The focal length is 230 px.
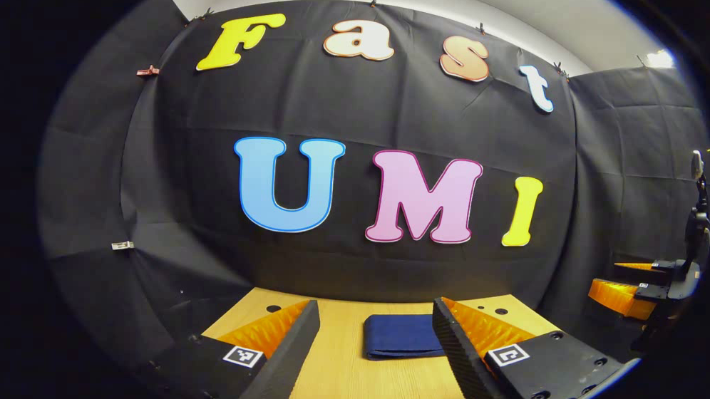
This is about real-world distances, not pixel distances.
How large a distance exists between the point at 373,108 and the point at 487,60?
0.599 m

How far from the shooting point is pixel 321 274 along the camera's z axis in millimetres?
735

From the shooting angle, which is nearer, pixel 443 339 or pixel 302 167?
pixel 443 339

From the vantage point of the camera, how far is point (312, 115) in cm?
64.4

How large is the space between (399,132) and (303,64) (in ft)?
1.370

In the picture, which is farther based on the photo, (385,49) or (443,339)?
(385,49)

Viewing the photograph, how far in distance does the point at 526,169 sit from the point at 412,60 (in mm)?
624

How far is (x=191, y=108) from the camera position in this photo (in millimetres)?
599

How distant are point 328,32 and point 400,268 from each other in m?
0.997

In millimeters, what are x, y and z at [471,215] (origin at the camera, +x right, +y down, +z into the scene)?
(386, 61, 687)

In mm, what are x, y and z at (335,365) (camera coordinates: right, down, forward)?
(-66, 499, 451)

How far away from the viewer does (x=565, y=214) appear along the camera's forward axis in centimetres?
70.1

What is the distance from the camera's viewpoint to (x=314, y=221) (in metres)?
0.663

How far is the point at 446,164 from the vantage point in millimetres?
662

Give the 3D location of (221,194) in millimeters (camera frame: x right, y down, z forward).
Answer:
(-433, -17, 648)

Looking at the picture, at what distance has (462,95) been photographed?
0.660 metres

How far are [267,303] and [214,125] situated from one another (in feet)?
2.358

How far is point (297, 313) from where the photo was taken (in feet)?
0.422

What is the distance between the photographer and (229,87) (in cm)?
60.3

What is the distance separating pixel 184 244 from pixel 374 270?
2.253 ft

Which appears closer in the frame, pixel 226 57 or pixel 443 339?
pixel 443 339
